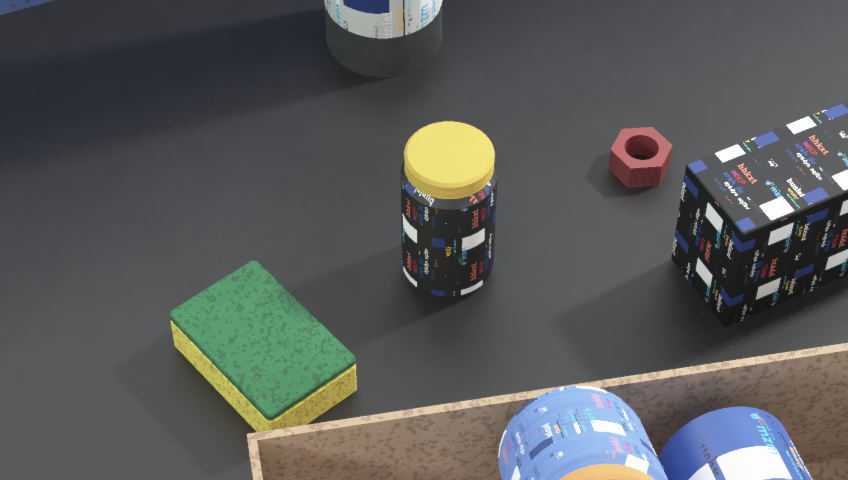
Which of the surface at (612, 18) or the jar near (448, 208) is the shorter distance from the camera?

From the camera's viewpoint, the closer of the surface at (612, 18) and the jar near (448, 208) is the jar near (448, 208).

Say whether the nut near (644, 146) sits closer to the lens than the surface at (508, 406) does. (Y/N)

N

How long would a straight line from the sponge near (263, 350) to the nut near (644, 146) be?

The segment joining the sponge near (263, 350) and the nut near (644, 146) has a length of 330mm.

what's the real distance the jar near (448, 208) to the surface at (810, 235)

The actual distance between the jar near (448, 208) and the surface at (810, 235) is close to 236mm.

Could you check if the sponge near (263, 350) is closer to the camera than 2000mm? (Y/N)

Y

